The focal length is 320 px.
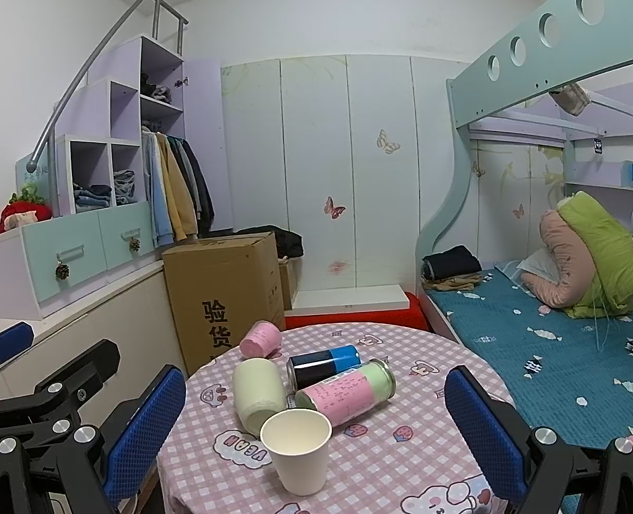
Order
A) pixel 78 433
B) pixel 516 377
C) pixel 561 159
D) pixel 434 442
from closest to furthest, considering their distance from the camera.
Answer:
pixel 78 433 < pixel 434 442 < pixel 516 377 < pixel 561 159

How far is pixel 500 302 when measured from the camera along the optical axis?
1410mm

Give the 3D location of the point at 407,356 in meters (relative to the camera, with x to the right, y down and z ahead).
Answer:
(0.174, 0.188, 0.573)

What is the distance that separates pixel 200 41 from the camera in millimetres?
1691

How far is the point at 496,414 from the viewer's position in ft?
0.250

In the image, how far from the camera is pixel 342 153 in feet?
5.963

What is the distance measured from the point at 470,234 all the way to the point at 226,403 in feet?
5.942

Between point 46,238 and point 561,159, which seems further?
point 561,159

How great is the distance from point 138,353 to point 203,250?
0.487m

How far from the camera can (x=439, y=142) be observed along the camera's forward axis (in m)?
1.757

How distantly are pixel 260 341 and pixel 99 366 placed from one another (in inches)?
19.30

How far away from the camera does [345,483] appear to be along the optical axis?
0.304 meters

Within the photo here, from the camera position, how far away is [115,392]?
0.872 meters

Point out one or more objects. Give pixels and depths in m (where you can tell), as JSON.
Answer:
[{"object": "teal mattress", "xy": [574, 366], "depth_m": 0.797}, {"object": "black-and-blue can", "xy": [325, 361], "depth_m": 0.479}, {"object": "white paper cup", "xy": [299, 451]}, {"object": "small round table", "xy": [381, 512], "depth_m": 0.253}, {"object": "pink cup", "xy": [261, 339], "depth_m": 0.601}, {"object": "cream cup", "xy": [257, 398], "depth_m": 0.387}]

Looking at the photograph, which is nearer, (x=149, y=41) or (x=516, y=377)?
(x=516, y=377)

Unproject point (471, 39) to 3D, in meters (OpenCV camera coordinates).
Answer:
(1.027, -1.469, 1.594)

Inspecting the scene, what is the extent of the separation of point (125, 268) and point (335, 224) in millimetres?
1194

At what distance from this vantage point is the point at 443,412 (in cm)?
40.3
